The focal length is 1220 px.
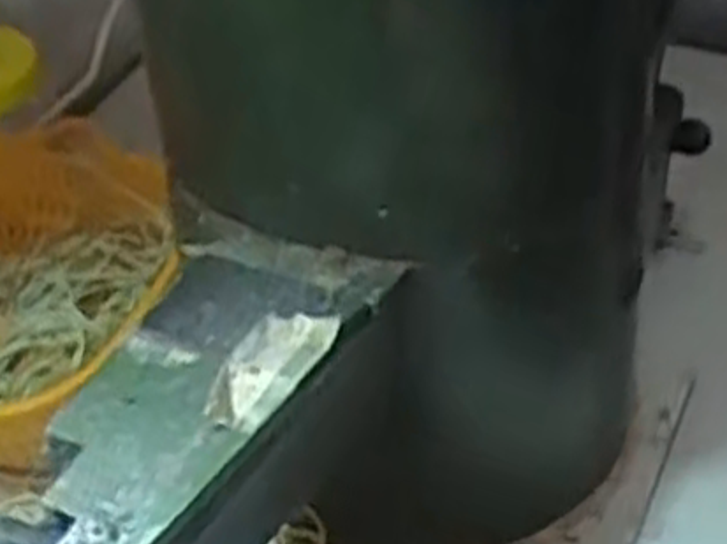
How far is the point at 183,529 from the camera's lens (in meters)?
0.383

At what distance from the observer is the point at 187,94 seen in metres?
0.471

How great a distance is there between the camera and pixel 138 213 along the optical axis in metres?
0.672

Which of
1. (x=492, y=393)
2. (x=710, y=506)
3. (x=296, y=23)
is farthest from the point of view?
(x=492, y=393)

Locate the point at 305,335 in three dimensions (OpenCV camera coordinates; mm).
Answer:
(-20, 22, 429)

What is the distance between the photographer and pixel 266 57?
444 millimetres

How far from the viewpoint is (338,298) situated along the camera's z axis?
44.5 centimetres

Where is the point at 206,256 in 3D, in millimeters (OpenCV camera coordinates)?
(-59, -6, 465)

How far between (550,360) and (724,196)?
0.182m

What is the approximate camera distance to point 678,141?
23.34 inches

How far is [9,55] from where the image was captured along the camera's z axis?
0.702m

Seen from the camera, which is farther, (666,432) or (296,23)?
(666,432)

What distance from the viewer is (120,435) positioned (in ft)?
1.321

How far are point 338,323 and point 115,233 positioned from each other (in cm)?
28.6

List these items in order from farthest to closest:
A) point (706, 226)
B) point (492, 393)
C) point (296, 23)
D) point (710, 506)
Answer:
point (706, 226) → point (492, 393) → point (710, 506) → point (296, 23)

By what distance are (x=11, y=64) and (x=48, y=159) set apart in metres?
0.056

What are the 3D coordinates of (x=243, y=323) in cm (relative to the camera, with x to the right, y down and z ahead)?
(-4.3, 1.8, 43.8)

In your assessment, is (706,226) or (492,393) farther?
(706,226)

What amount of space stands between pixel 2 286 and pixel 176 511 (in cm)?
31.3

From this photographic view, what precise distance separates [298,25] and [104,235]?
0.288 m

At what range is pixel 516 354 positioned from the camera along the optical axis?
2.031 feet

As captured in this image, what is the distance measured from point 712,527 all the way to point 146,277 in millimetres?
311

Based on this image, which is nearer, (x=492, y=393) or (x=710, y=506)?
(x=710, y=506)
